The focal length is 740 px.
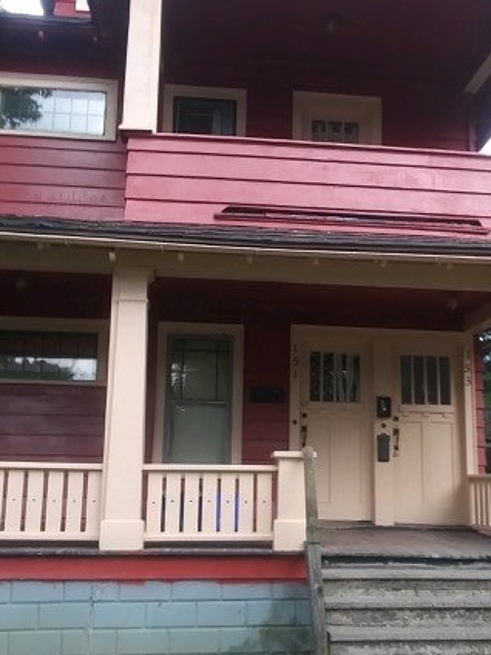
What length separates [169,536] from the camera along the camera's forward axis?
18.6ft

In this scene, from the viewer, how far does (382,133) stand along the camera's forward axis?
8.58 m

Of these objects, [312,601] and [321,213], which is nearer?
[312,601]

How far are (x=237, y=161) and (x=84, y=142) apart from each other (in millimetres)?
2318

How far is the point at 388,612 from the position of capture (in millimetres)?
5273

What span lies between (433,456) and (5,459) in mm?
4527

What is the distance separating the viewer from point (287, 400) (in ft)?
26.0

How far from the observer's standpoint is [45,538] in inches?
223

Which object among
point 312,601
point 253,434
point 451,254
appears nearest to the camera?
point 312,601

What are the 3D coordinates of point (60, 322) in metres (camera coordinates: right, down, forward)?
(-1.97, -0.05, 8.00)

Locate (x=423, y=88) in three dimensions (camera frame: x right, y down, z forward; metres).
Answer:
(2.09, -2.78, 8.74)

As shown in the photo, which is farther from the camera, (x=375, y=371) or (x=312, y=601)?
(x=375, y=371)

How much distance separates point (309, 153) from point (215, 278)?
1.39m

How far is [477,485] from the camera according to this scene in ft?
25.0

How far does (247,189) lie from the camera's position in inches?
257

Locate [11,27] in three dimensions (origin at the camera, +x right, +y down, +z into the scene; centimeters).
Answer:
(-248, -318, 816)

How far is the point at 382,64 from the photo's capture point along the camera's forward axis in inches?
336

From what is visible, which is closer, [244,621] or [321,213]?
[244,621]

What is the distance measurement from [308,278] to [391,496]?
284 centimetres

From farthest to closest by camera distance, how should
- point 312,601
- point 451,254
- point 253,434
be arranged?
1. point 253,434
2. point 451,254
3. point 312,601

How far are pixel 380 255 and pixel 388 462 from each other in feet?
9.15

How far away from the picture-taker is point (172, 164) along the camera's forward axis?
6.47 metres

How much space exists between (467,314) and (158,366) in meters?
3.47
